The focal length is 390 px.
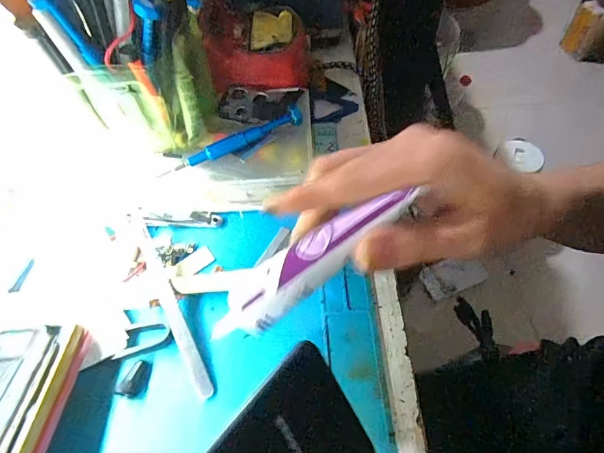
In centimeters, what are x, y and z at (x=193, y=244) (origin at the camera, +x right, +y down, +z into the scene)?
(-7.9, 1.3, 28.8)

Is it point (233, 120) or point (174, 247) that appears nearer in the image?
point (174, 247)

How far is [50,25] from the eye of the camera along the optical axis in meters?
0.223

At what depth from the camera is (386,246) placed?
0.606 feet

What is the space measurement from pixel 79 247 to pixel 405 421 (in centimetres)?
24.3

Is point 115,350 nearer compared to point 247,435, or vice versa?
point 247,435

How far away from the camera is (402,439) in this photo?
20.9cm

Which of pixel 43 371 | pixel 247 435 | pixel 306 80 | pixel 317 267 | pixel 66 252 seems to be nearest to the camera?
pixel 247 435

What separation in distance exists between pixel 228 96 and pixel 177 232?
12.0 cm

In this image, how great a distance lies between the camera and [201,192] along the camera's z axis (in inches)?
12.09

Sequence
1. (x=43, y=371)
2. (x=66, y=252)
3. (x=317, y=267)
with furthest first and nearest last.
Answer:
(x=66, y=252), (x=43, y=371), (x=317, y=267)

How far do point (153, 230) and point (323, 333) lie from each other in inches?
5.86

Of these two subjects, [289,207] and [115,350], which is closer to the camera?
[289,207]

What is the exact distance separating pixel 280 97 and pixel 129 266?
181mm

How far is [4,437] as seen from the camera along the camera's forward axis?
0.200m

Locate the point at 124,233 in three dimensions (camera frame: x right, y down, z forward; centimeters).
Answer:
(-13.0, 0.5, 29.0)

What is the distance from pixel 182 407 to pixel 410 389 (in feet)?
0.426

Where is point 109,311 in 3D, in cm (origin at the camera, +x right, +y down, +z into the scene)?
(-12.5, 5.5, 25.7)

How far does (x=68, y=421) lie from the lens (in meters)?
0.220

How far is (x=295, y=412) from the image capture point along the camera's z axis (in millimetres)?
170

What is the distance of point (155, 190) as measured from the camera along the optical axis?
30.5 centimetres

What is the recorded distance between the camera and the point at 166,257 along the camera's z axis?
0.923ft

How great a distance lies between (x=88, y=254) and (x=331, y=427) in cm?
20.5
